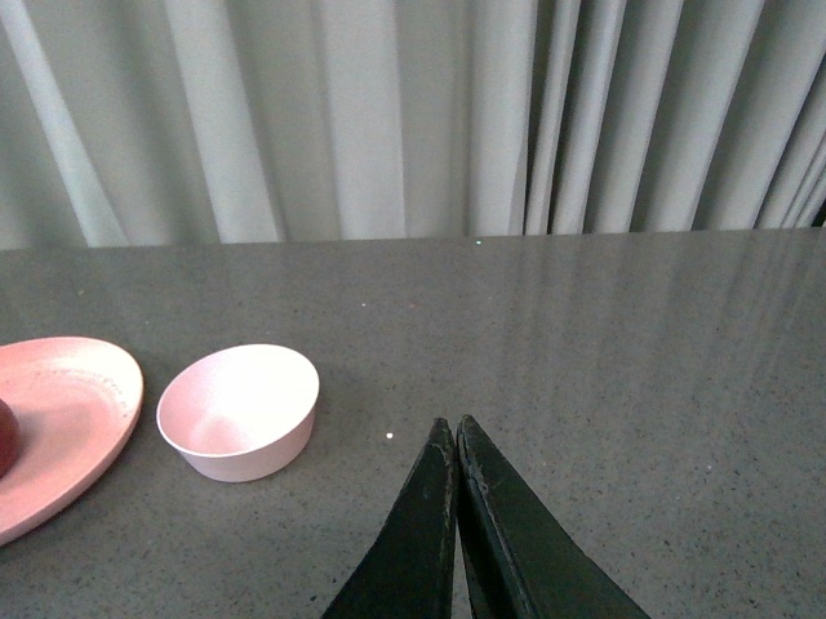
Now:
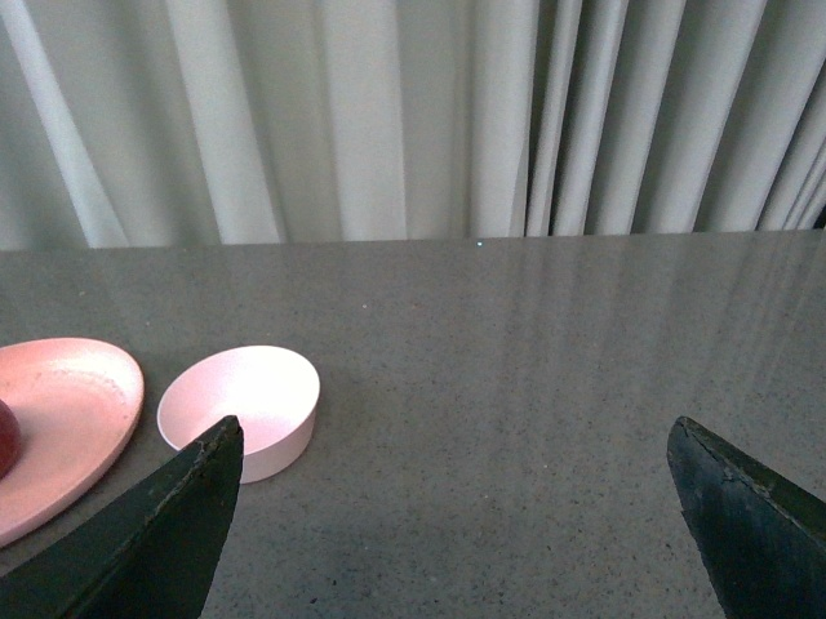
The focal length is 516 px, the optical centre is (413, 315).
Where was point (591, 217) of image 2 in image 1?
[590, 215]
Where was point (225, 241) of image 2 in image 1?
[224, 240]
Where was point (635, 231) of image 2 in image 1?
[634, 229]
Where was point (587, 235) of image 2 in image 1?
[586, 233]
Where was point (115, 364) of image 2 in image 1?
[114, 363]
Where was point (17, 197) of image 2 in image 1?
[16, 197]
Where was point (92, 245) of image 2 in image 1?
[90, 244]
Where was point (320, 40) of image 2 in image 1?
[319, 39]
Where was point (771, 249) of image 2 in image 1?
[769, 247]
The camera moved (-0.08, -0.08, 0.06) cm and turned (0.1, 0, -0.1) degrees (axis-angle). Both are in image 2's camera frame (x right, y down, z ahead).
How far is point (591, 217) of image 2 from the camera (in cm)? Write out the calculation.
In image 1: (590, 215)
Lens distortion: small
Corrected for the turn = (590, 215) rotated by (-0.1, 0, 0.1) degrees = (590, 216)
Shift in x = 590 − 591 = -1 px, too small to triangulate
Estimated depth ≈ 71.5 cm
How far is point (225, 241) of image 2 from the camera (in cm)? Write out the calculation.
In image 1: (224, 240)
Lens distortion: small
Corrected for the turn = (224, 240) rotated by (-0.1, 0, 0.1) degrees = (224, 241)
Shift in x = 224 − 225 = -1 px, too small to triangulate
Estimated depth ≈ 73.2 cm
